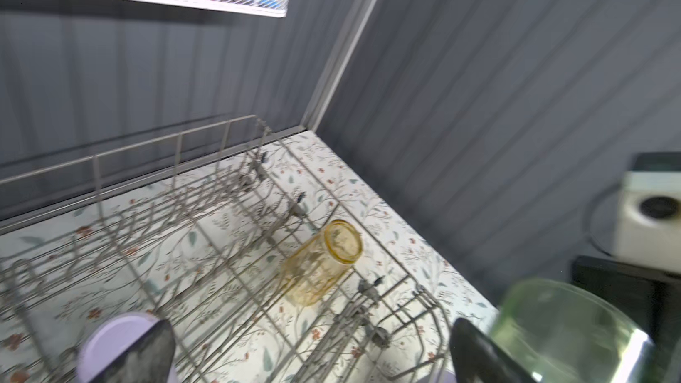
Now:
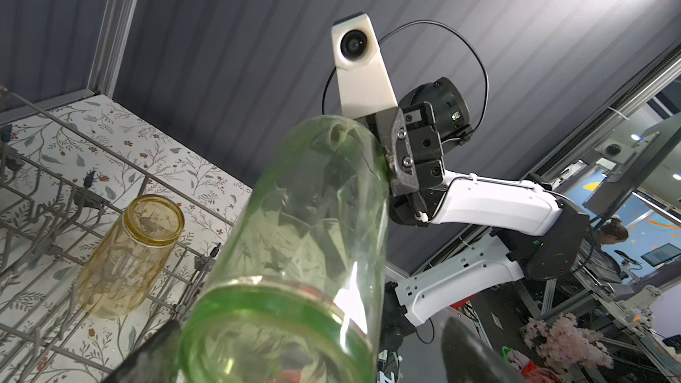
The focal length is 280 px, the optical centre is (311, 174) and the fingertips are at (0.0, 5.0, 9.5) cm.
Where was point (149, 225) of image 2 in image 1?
[335, 244]
